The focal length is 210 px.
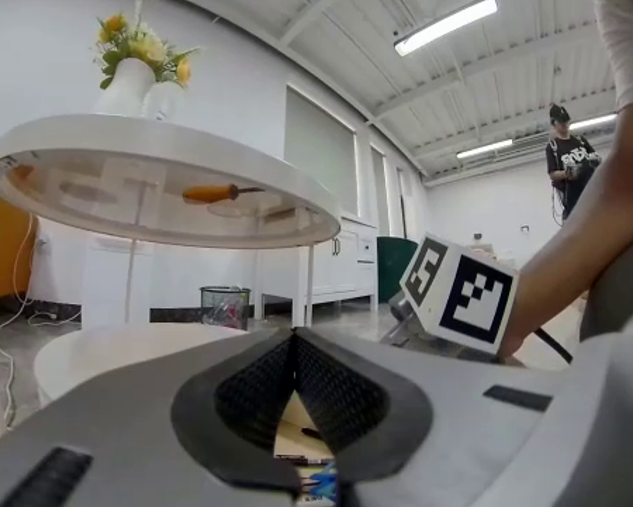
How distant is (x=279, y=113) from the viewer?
185.0cm

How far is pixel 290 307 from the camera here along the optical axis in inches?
71.96

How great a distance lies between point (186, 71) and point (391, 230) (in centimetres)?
385.8

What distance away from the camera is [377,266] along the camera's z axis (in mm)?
2146

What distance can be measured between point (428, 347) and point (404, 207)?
4.685 meters

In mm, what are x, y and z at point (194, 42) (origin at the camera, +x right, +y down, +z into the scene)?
(-1055, -1851, 1133)

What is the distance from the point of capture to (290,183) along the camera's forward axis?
16.7 centimetres

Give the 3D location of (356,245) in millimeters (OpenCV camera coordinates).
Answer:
(328, -60, 1734)

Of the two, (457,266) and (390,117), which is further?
(390,117)

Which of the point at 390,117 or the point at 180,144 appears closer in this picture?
the point at 180,144

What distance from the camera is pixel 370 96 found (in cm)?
273.7

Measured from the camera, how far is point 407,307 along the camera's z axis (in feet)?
0.616

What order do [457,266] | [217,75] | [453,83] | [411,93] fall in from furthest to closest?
[411,93] → [453,83] → [217,75] → [457,266]

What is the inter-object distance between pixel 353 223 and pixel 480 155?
186.47 inches

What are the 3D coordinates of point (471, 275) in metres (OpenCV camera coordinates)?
(0.105, 0.017, 0.130)

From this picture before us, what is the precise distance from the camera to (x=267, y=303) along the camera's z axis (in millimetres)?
1644

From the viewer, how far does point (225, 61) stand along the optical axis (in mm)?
1376

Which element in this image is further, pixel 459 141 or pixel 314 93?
pixel 459 141

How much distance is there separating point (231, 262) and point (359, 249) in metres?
1.014

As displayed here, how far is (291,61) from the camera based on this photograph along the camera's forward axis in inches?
79.98

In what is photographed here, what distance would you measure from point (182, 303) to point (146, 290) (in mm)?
408

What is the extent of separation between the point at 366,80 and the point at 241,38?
182.1 cm

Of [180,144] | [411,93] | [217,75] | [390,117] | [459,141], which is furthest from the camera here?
[459,141]
